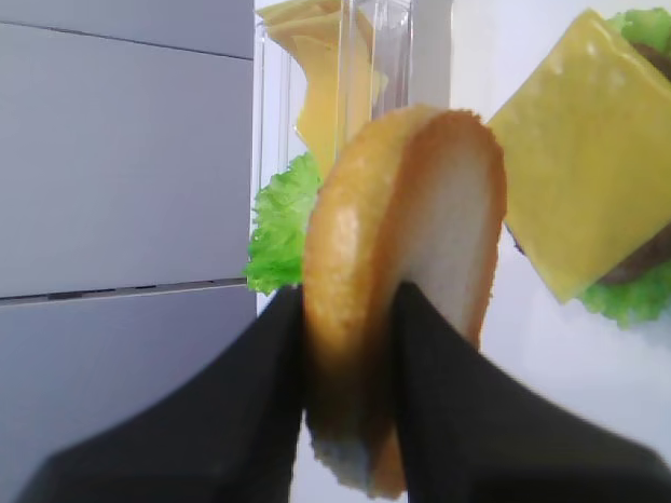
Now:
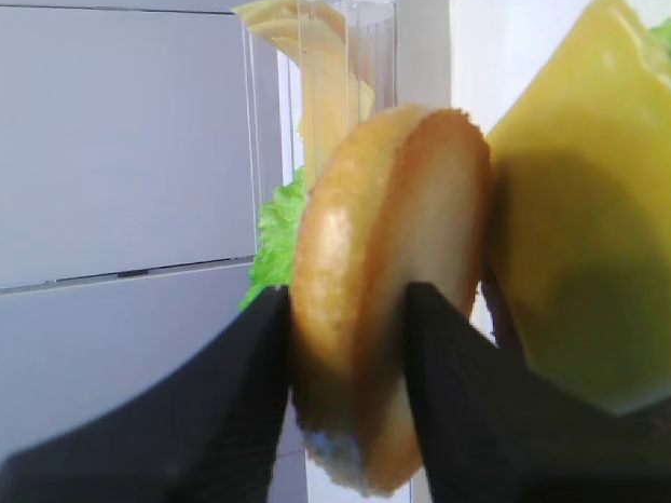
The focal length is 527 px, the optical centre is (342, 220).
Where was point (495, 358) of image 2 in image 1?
on the gripper
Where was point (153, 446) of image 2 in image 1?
on the gripper
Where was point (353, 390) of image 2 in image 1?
moved
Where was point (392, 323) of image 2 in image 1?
moved
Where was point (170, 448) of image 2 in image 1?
on the gripper
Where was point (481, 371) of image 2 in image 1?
on the gripper
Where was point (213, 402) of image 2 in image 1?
on the gripper
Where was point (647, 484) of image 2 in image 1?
on the gripper
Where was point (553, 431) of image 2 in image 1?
on the gripper
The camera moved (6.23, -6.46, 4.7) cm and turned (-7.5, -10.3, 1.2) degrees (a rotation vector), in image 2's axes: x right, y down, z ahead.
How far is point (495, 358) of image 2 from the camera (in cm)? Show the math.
Same point in image 1: it moves with the camera, so can't triangulate
Depth by eye ≈ 8.3 cm
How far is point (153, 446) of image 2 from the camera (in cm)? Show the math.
Same point in image 1: it moves with the camera, so can't triangulate
Depth by eye ≈ 5.9 cm
